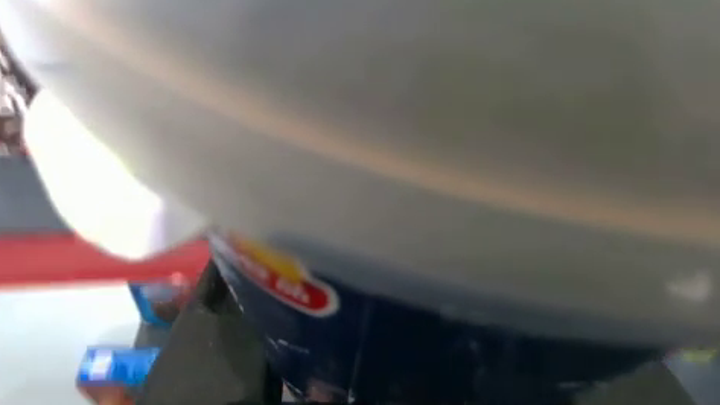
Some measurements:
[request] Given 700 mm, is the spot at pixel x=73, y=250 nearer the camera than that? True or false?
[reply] true
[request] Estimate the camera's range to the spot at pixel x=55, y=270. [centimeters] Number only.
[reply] 35.2
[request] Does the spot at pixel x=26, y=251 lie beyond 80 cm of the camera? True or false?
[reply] false
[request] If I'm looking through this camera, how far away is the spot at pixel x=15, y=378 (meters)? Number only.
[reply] 1.111
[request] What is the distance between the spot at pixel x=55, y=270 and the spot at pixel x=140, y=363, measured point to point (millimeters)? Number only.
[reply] 313
